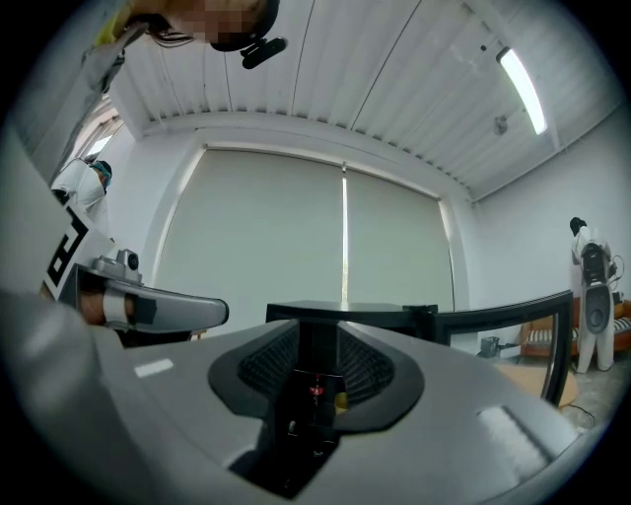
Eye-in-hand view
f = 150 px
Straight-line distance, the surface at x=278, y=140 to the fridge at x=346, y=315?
1.83 m.

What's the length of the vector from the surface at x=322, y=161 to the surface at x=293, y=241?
1.06 m.

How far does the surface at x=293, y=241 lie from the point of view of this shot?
1.32 m.

